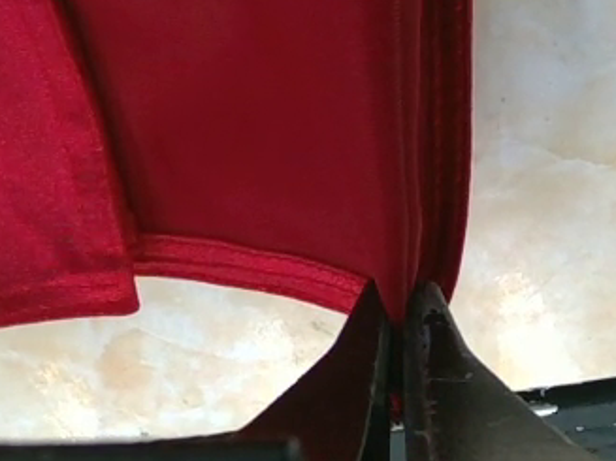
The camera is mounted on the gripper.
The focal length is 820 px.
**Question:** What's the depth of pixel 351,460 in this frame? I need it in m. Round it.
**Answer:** 0.07

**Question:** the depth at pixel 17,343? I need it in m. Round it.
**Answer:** 0.23

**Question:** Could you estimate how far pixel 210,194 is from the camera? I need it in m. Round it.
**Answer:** 0.19

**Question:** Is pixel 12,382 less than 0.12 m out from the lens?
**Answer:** Nope.

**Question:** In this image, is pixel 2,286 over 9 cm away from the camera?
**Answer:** Yep.

